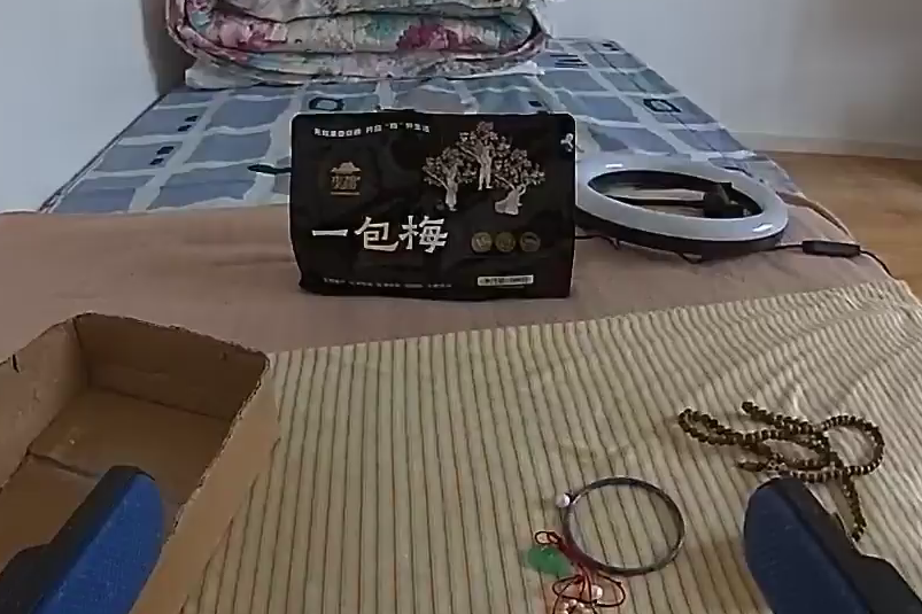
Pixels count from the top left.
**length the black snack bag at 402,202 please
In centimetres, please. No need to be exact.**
23 centimeters

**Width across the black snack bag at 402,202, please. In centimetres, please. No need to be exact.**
15 centimeters

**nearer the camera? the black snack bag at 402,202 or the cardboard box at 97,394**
the cardboard box

